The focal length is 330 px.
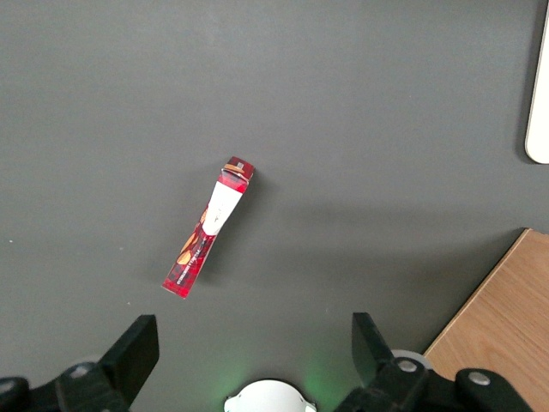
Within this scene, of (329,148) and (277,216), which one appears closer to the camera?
(329,148)

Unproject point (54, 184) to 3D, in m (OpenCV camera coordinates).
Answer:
(-0.380, -0.044, 0.564)

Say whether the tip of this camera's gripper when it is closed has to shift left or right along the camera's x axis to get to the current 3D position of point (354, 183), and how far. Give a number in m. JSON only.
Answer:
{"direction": "right", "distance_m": 0.139}

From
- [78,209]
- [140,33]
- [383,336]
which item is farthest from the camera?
[383,336]

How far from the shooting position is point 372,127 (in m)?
0.519

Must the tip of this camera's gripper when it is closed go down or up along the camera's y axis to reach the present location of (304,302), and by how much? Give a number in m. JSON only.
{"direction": "down", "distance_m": 0.117}

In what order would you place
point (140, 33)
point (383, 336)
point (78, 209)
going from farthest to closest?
point (383, 336), point (78, 209), point (140, 33)

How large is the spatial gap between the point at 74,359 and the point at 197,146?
508 mm

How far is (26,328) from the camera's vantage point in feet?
2.130

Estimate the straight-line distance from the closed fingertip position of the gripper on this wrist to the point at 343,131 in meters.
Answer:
0.416

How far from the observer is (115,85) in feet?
1.688

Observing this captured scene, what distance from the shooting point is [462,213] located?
553 mm

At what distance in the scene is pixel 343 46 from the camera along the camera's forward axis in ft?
1.599

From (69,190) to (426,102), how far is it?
23.64 inches

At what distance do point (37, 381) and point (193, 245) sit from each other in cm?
52.2

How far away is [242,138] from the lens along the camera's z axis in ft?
1.742

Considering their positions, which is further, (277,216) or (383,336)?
(383,336)

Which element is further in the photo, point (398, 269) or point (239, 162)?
point (398, 269)

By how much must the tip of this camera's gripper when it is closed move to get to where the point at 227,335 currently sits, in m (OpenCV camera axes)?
(-0.083, 0.187, 0.474)

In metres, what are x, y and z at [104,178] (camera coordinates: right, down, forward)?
(-0.291, -0.055, 0.558)

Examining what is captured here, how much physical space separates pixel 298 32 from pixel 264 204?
26.8cm

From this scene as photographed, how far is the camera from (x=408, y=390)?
92 millimetres

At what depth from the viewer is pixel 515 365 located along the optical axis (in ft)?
1.493

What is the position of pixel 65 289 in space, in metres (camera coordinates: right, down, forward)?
(-0.398, 0.149, 0.622)

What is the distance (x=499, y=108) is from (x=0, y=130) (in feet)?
2.599

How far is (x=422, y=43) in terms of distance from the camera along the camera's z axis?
48.3 cm

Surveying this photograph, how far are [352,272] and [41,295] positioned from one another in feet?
1.915
